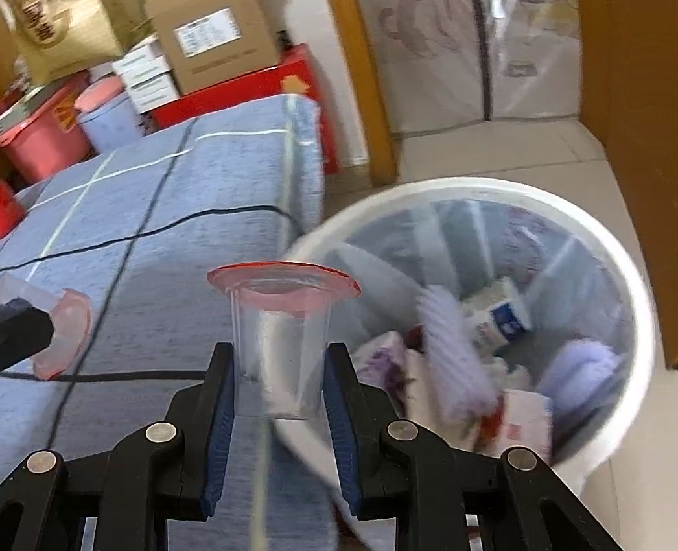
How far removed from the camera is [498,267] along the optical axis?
329 millimetres

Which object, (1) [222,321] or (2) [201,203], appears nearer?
(1) [222,321]

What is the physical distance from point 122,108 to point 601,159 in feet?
4.738

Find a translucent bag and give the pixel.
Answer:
[623, 288]

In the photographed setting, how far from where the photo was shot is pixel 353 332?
31.1 centimetres

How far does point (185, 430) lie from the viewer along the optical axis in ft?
0.258

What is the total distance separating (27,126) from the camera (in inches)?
27.63

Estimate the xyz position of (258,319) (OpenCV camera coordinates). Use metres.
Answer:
(-0.022, 0.012, 0.108)

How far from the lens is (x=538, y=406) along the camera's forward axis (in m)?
0.210

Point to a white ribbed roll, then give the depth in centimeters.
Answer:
(448, 347), 25.9 centimeters

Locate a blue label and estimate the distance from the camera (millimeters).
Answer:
(500, 317), 292 millimeters

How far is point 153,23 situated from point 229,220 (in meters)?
0.683

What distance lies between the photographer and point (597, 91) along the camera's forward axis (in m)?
1.029

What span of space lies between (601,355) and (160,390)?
26.0 cm

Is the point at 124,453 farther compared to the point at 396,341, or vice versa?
the point at 396,341

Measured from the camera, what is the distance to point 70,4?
570mm

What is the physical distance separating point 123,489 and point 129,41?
0.991 m

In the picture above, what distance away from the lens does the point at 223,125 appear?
1.564ft

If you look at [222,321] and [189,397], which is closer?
[189,397]

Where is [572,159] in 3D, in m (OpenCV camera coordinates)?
(0.786, -0.363, 1.113)
